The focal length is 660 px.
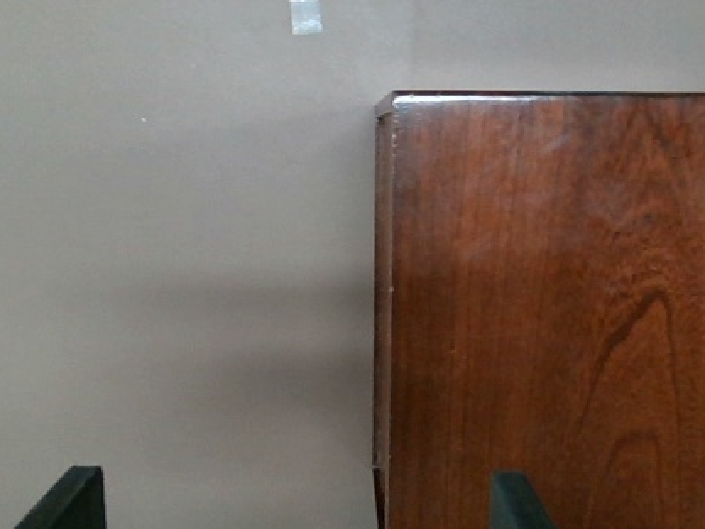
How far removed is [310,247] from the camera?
0.589m

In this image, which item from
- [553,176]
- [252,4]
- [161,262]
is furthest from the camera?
[161,262]

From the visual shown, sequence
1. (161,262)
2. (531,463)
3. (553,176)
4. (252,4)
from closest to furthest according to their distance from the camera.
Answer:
(553,176) < (531,463) < (252,4) < (161,262)

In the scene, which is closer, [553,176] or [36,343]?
[553,176]

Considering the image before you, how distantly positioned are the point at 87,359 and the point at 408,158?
394 millimetres

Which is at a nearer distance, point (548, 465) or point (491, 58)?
point (548, 465)

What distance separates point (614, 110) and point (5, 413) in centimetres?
58.0

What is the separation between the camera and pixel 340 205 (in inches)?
22.95

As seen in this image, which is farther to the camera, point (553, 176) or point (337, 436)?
point (337, 436)

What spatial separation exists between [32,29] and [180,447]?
398 mm

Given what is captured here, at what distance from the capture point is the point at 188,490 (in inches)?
24.84

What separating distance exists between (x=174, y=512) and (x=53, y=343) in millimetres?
200

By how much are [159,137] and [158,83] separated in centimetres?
4.6

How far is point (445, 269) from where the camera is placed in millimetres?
380

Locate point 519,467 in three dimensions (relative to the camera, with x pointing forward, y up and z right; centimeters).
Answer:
(40.6, -12.4, 10.2)

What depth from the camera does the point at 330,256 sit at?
0.591m

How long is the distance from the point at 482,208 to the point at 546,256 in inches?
1.86

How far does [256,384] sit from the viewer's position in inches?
24.11

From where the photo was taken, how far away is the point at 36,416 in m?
0.614

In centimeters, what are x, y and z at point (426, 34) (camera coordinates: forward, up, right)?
(55.6, 19.8, 6.4)

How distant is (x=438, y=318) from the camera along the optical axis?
386mm

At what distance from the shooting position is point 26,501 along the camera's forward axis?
629mm

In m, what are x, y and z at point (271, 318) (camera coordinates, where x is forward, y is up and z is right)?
(0.601, -0.049, -0.074)
